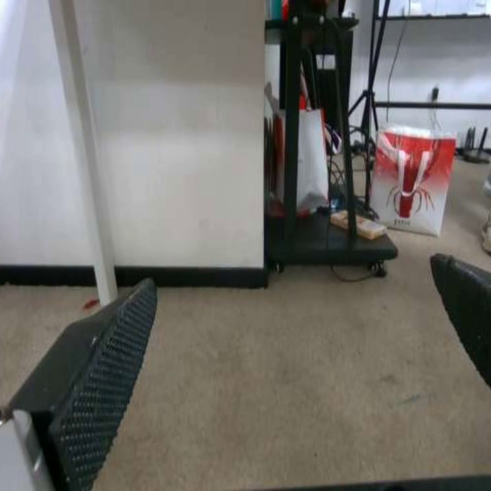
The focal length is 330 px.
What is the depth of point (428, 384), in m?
0.680
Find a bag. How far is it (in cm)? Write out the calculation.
Pixel: (414, 157)
Edges: (374, 172), (448, 185)
Size in pixels = sqrt((448 - 374)^2 + (185 - 172)^2) = 75 px
Real size: about 28.1 cm
Depth = focal length * real size / size in pixels = 330 * 28.1 / 75 = 123.6 cm
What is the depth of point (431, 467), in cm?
52.8
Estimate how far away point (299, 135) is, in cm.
106.4
